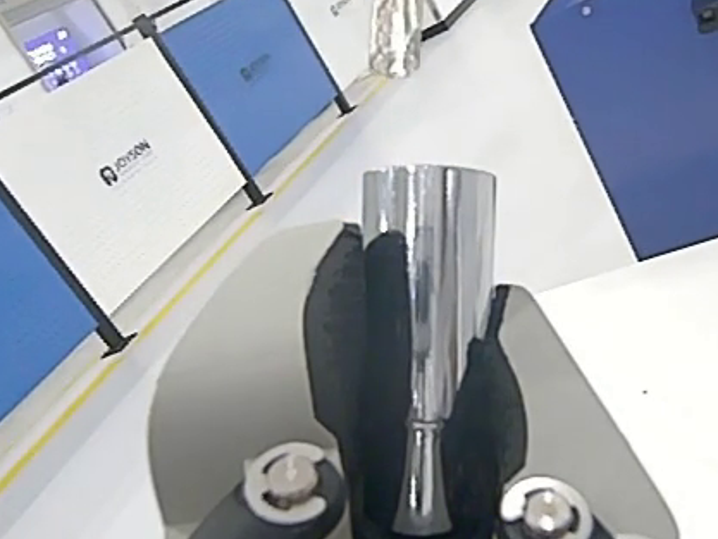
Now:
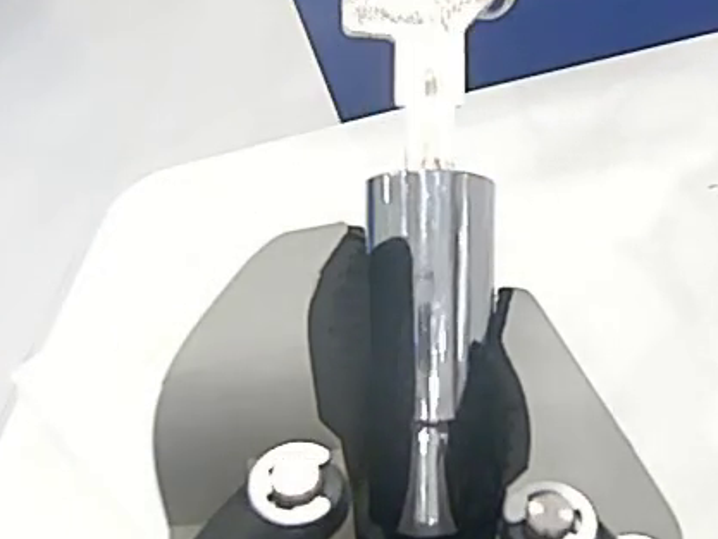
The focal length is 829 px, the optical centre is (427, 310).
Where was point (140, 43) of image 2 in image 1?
hidden
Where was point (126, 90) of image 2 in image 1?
hidden
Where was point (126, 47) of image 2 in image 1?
hidden
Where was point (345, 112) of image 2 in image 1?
[641, 253]
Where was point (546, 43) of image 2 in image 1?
out of view
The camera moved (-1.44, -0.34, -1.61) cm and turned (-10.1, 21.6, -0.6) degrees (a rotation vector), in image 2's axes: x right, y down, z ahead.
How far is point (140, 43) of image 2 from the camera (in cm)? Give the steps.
Same point in image 1: hidden, so can't triangulate
Estimated depth ~ 276.4 cm
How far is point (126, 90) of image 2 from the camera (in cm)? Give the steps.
Same point in image 1: hidden, so can't triangulate
Estimated depth ~ 252.3 cm
